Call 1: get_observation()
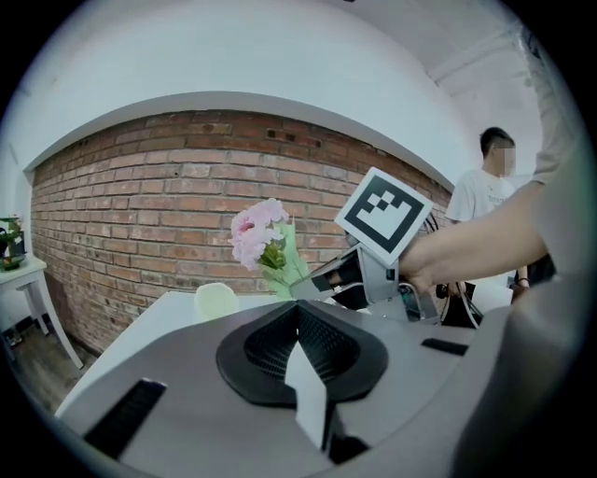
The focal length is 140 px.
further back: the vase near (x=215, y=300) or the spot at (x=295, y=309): the vase near (x=215, y=300)
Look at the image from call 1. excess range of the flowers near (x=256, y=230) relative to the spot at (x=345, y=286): 4 centimeters
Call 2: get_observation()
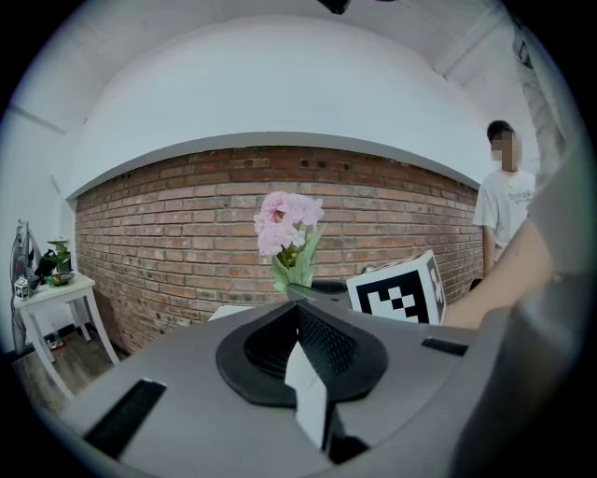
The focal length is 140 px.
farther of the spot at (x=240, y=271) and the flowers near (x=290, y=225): the spot at (x=240, y=271)
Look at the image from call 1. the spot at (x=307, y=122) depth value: 50 centimeters
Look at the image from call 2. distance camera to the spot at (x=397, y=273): 9 centimeters
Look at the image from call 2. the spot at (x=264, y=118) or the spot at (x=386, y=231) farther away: the spot at (x=386, y=231)
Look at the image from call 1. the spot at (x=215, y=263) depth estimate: 46 centimeters
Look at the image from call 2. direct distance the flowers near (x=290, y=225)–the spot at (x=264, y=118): 48 centimeters
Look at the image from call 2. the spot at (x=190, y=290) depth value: 54 centimeters
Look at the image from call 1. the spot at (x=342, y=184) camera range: 57 centimeters
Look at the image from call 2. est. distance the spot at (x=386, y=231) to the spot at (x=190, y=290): 97 centimeters
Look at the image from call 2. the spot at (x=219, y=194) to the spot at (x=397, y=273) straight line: 65 centimeters
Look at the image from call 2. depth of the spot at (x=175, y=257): 54 centimeters
